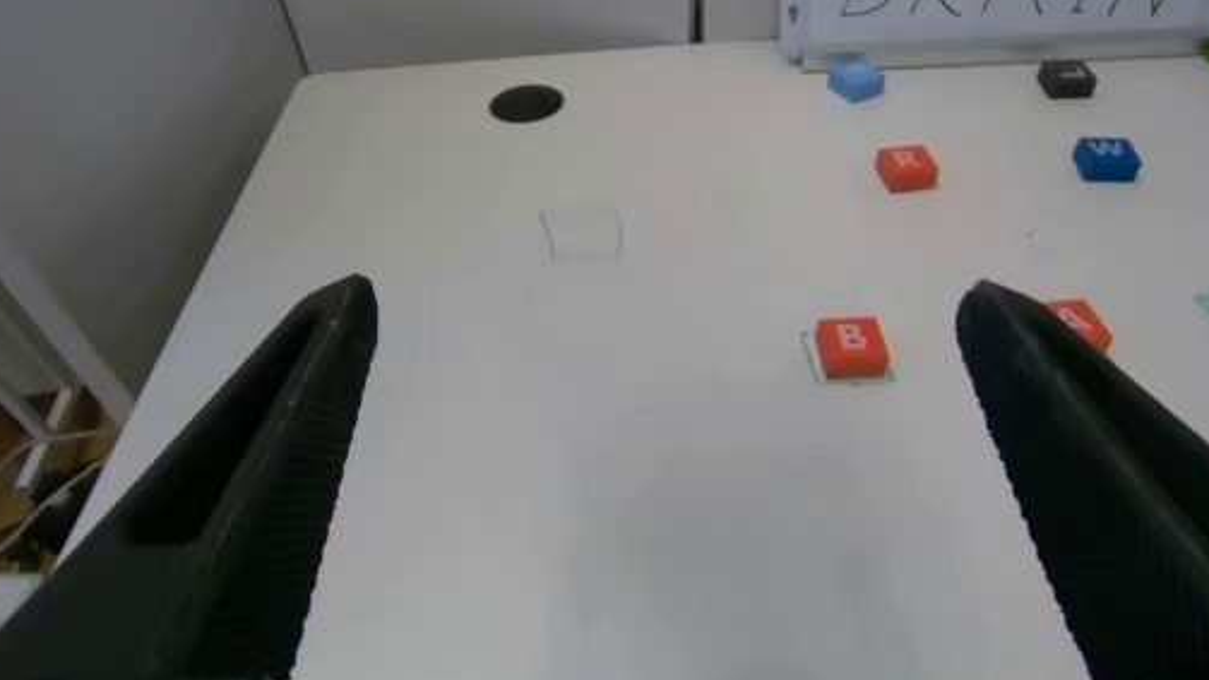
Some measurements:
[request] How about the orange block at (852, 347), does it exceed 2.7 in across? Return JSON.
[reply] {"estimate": false}
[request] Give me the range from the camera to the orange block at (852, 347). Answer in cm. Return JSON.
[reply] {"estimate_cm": 38.7}
